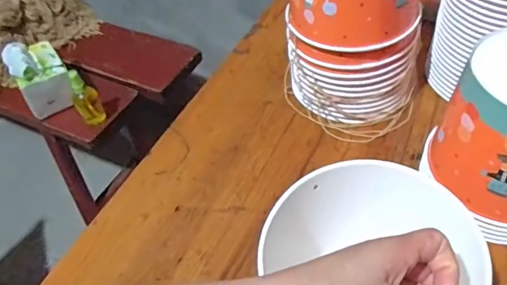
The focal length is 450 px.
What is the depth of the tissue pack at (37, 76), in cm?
92.5
